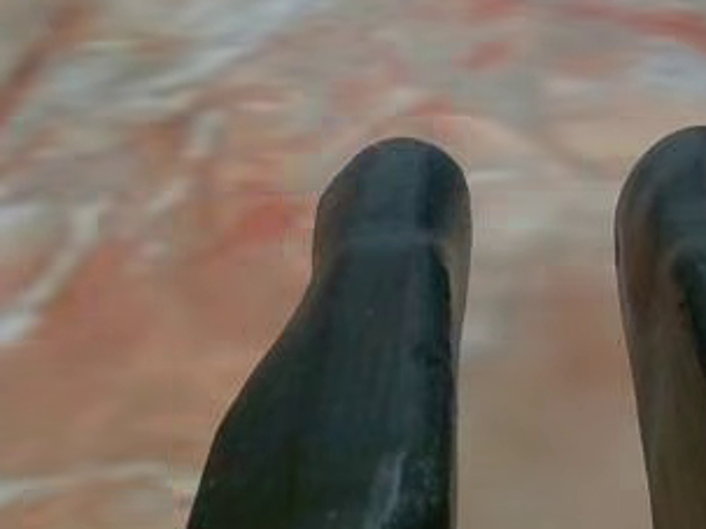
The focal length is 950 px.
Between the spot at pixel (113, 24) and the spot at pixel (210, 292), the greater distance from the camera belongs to the spot at pixel (113, 24).
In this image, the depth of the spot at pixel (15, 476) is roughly 251 millimetres.
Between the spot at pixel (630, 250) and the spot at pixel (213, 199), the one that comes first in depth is the spot at pixel (630, 250).
